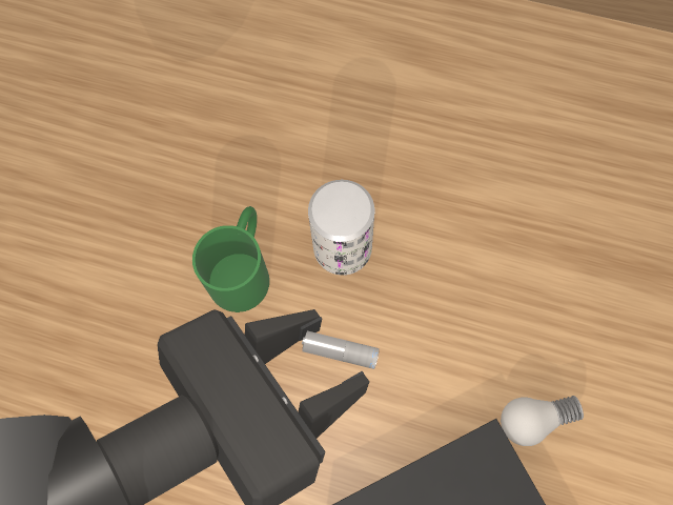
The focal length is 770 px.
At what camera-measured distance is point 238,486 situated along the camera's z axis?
45.3 cm

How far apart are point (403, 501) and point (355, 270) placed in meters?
0.249

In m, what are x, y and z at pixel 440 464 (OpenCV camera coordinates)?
(0.102, 0.208, 0.756)

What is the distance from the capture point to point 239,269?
860mm

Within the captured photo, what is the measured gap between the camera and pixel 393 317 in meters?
0.844

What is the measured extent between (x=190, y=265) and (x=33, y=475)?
0.485m

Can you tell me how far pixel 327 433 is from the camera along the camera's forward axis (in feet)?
2.643

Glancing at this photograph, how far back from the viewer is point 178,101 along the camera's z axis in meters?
0.934

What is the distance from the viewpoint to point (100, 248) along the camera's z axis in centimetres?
87.6

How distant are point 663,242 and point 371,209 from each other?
1.142ft

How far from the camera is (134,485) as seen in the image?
426 mm

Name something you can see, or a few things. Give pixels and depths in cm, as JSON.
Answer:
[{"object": "bulb", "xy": [537, 418], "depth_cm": 76.1}, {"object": "can", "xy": [342, 226], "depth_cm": 74.8}, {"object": "mug", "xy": [232, 264], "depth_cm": 86.2}, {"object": "battery", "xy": [340, 349], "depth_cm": 50.6}]

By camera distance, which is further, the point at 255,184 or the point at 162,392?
the point at 255,184

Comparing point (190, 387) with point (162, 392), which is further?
point (162, 392)

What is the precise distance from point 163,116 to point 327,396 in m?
0.562

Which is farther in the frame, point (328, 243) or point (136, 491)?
point (328, 243)

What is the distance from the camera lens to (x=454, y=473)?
753 mm

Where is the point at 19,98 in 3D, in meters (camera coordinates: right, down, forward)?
(-0.394, -0.192, 0.940)
